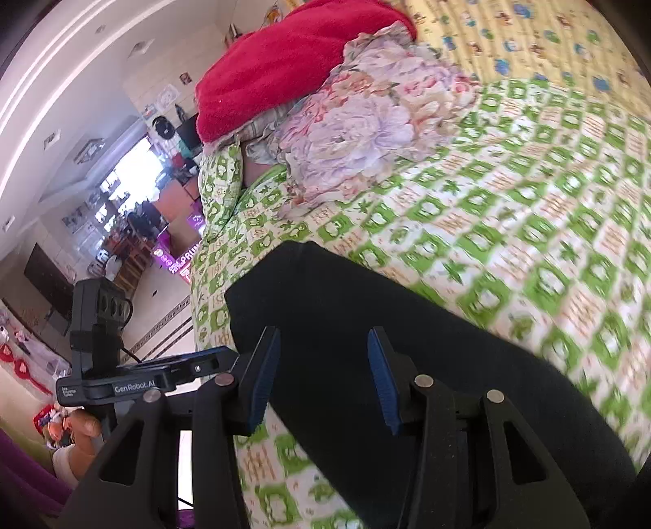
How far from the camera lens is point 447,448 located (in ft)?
0.15

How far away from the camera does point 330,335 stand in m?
0.19

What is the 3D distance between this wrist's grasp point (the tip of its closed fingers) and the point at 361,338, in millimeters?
61

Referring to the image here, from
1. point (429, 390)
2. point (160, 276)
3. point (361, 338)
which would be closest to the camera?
point (429, 390)

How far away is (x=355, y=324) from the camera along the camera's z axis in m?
0.19

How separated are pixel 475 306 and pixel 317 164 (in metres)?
0.30

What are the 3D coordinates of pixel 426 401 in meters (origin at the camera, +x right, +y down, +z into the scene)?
(0.032, 0.042, 0.066)

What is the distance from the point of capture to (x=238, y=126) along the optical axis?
0.39 metres

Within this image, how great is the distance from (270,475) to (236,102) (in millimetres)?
508

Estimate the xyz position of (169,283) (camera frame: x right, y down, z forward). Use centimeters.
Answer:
(-180.3, 17.5, 251.9)

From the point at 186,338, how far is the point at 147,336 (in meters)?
0.82

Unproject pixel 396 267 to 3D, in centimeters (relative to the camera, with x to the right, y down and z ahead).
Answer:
(7.1, -0.1, 23.6)

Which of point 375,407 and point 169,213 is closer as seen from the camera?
point 375,407

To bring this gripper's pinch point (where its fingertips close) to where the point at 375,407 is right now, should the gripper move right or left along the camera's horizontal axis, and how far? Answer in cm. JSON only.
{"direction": "right", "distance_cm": 3.3}

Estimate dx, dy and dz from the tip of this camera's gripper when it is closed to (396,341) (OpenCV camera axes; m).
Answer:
(0.052, 0.017, 0.042)

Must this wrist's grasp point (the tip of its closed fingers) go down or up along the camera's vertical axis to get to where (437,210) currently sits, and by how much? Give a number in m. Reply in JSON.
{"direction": "up", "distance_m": 0.101}

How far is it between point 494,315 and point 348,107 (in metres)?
0.38

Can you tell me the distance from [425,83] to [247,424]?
48.5 cm

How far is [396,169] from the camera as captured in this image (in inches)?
12.89

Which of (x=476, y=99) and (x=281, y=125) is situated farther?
(x=281, y=125)

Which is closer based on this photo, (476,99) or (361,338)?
(361,338)

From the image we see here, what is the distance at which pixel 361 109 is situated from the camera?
1.157 ft

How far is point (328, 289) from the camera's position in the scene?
0.717 feet

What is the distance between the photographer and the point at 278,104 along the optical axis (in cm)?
38.6

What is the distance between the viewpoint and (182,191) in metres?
2.02

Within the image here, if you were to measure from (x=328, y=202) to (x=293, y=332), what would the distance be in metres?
0.21

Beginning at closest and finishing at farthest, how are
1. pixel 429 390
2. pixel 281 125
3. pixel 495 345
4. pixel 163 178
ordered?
pixel 429 390, pixel 495 345, pixel 281 125, pixel 163 178
